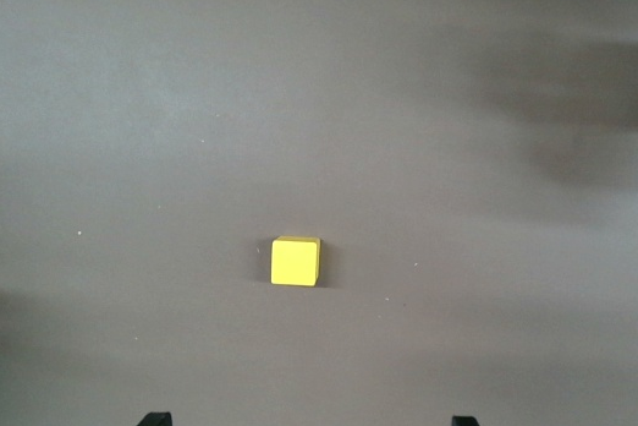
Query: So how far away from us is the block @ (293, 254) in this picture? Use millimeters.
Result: 523 mm.
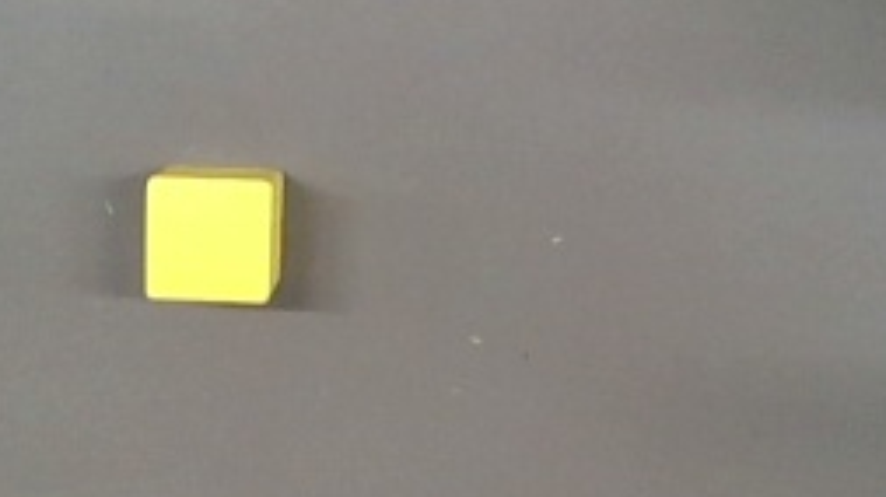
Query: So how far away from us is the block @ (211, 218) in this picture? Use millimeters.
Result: 530 mm.
